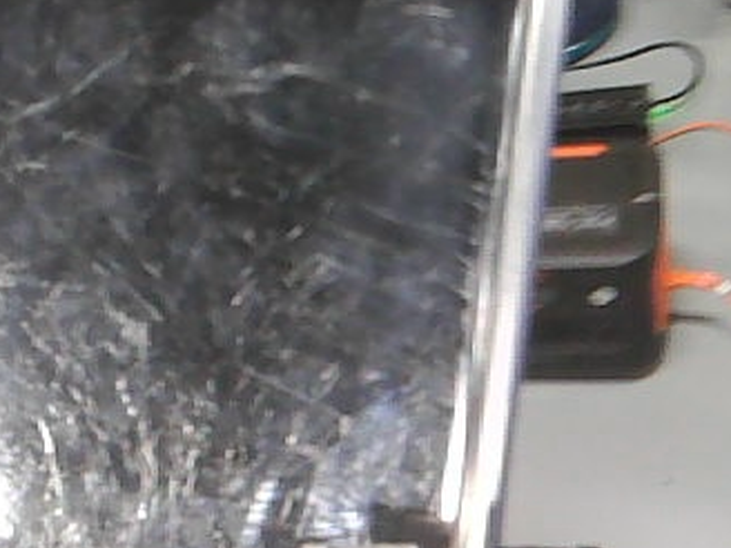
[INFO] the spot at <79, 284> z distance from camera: 7 inches
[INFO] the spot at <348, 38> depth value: 7 inches
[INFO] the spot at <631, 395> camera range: 52 inches
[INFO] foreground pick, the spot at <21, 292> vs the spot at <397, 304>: The spot at <397, 304>
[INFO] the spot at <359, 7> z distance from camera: 7 inches
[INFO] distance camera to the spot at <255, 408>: 6 inches
